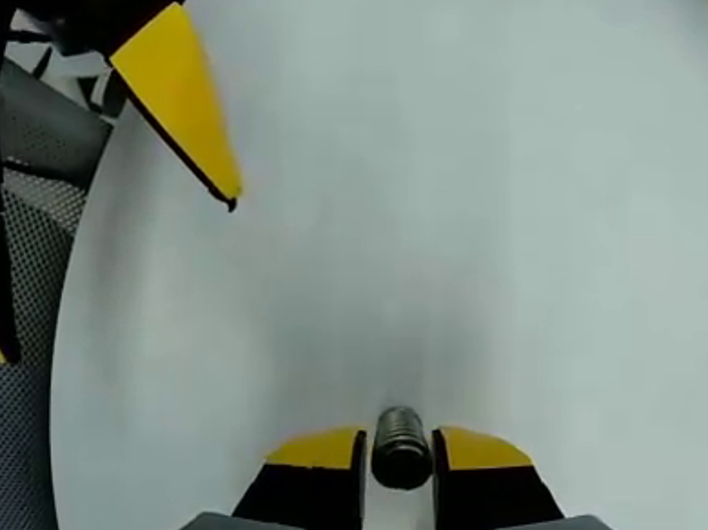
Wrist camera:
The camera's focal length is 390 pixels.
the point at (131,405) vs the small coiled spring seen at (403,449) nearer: the small coiled spring seen at (403,449)
